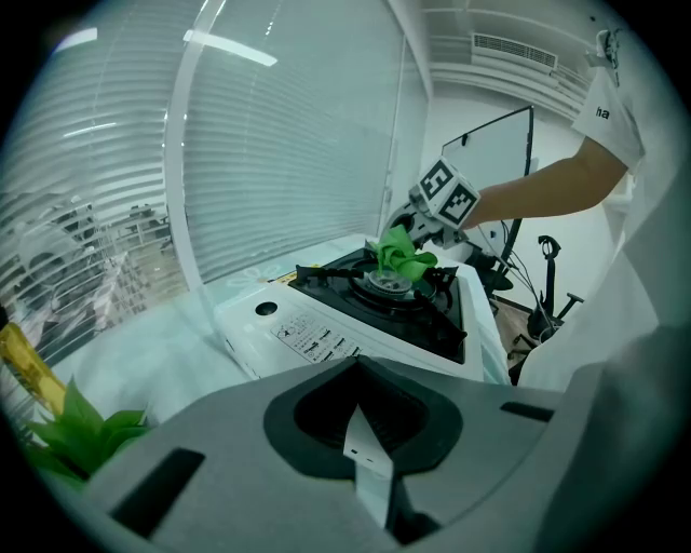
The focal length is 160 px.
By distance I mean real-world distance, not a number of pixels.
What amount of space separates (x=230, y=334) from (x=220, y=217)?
336 millimetres

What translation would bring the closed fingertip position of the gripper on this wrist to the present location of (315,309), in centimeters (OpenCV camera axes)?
(-4.4, -1.9, 5.6)

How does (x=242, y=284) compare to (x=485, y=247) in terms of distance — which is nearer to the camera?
(x=242, y=284)

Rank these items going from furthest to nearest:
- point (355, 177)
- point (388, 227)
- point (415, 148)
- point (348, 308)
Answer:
point (415, 148)
point (355, 177)
point (388, 227)
point (348, 308)

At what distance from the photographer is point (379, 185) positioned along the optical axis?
968 millimetres

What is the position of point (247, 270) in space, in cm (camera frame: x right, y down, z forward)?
(-27.0, -1.5, 38.7)

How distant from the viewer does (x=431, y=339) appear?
0.465ft

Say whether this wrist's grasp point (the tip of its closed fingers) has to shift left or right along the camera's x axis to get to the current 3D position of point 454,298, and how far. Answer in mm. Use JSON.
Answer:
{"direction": "right", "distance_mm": 143}

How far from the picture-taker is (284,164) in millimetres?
404

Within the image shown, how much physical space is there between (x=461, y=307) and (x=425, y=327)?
8.4cm

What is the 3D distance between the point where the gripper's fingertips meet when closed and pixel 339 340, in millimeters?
28

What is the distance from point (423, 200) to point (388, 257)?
11.4 cm

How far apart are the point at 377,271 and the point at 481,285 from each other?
1.452ft

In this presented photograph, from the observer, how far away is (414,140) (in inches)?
49.86

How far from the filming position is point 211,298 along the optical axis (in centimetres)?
26.8

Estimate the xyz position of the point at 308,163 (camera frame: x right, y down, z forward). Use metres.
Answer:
(-0.141, -0.376, 0.470)

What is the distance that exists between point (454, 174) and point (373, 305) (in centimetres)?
20.2

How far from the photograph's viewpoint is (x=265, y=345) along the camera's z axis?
12.0 cm

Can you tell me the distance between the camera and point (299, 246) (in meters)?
0.586

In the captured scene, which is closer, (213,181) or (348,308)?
(348,308)

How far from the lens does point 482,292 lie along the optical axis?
420 mm

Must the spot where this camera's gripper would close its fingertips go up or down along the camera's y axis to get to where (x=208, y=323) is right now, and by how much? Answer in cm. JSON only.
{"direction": "down", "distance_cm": 2.5}

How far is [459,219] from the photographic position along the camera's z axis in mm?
218

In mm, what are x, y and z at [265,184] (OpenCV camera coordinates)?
(-234, -253, 382)

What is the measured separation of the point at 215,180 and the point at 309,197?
1.030ft

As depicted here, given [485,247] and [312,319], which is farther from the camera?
[485,247]

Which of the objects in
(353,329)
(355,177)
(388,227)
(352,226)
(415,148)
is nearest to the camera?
(353,329)
